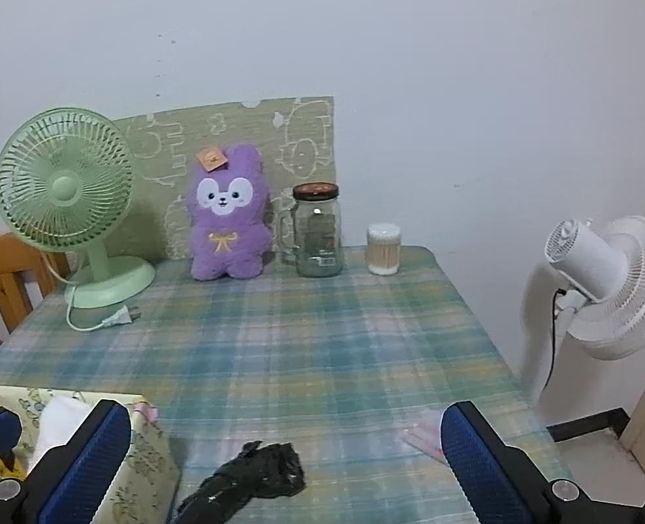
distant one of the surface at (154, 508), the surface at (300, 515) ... the surface at (300, 515)
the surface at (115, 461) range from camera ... 8.8 centimeters
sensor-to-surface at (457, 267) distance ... 78.5 centimeters
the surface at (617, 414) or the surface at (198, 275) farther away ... the surface at (617, 414)
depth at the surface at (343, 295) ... 58.5 centimeters
